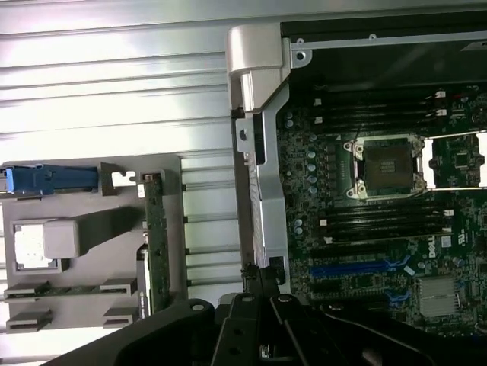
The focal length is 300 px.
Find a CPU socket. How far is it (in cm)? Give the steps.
Location: (386, 167)
Edge pixels: (351, 169), (421, 164)
Span in the image = sqrt((421 - 351)^2 + (169 - 164)^2) = 70 px
Actual span: about 8.3 cm
Depth = focal length * actual span / span in the image = 300 * 8.3 / 70 = 35.6 cm
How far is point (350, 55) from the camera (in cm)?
22.5
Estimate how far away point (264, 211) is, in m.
0.204
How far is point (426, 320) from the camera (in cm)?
36.1
